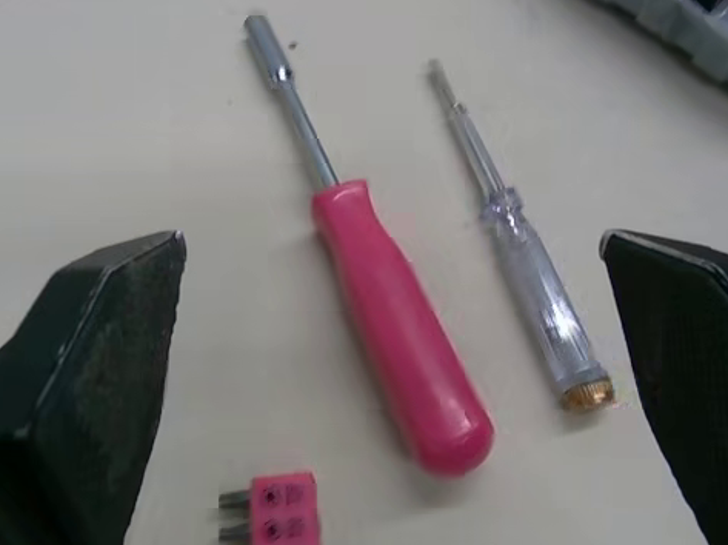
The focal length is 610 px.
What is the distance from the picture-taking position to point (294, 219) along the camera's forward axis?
0.217m

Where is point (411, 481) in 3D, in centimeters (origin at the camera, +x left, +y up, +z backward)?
(-1.3, -5.8, -16.7)

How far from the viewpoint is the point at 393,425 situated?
17.6 cm

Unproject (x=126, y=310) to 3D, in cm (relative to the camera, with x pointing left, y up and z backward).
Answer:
(2.9, -0.5, -7.4)

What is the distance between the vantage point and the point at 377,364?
6.76 inches

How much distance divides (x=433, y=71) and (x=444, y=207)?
68 mm

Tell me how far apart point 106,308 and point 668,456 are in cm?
7.3

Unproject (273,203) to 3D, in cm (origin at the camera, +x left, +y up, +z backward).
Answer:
(3.3, 2.5, -22.1)

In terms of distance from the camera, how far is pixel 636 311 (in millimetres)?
89

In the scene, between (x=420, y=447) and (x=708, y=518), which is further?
(x=420, y=447)

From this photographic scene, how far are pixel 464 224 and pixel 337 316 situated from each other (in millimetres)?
56

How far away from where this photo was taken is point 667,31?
9.03 inches

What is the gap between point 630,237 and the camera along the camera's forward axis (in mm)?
93

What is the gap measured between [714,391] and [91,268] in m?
0.074

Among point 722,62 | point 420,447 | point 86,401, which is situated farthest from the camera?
point 722,62

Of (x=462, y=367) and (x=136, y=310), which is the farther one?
(x=462, y=367)

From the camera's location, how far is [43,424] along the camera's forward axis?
56mm

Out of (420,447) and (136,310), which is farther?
(420,447)

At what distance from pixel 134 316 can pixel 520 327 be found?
139mm

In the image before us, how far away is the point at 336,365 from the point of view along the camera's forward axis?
186 millimetres

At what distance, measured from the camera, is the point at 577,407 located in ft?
0.564

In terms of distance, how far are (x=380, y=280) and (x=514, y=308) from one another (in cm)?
4.7

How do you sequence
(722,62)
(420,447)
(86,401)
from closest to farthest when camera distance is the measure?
(86,401) < (420,447) < (722,62)
